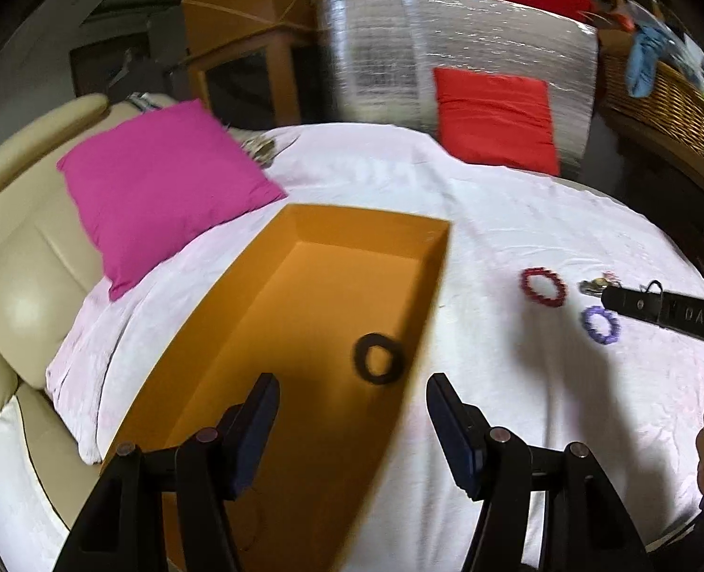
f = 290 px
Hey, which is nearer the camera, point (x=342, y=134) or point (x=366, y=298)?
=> Point (x=366, y=298).
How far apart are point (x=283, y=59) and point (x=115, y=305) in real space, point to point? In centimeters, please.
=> 86.3 cm.
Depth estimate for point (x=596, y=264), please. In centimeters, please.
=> 31.1 cm.
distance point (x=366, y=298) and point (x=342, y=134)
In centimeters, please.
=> 53.4 cm.
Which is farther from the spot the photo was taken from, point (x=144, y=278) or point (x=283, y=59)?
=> Point (x=283, y=59).
